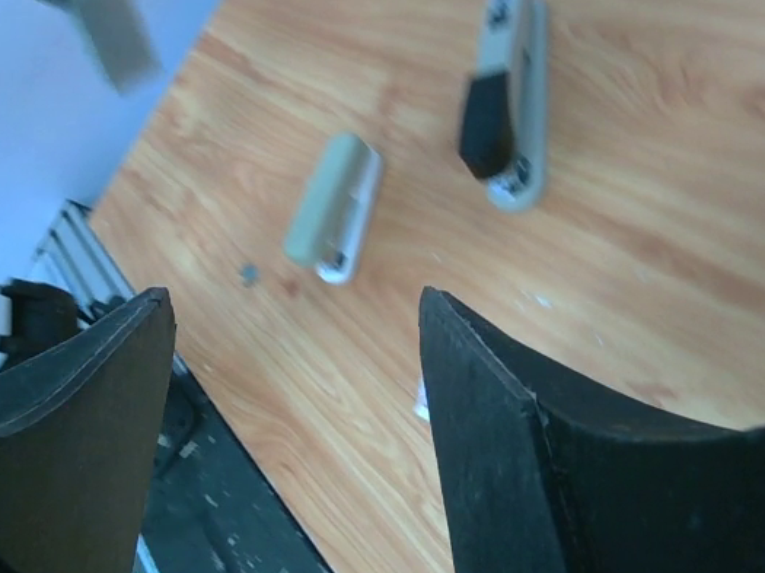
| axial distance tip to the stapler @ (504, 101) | 205 mm. |
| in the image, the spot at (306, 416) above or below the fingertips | Below. |
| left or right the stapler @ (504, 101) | Right. |
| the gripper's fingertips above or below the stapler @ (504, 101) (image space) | Below. |
